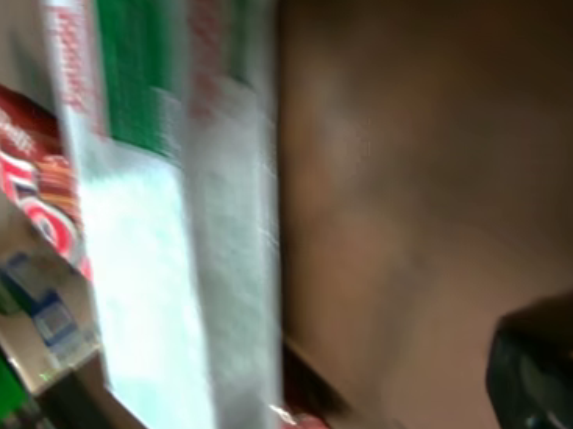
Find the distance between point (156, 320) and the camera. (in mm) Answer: 117 millimetres
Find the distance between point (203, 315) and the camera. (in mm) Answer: 106 millimetres
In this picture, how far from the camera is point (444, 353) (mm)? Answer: 109 millimetres
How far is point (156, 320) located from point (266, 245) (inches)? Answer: 1.2 inches
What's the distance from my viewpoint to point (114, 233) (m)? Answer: 0.115 metres
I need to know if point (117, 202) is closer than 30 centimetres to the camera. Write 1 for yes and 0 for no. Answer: 1
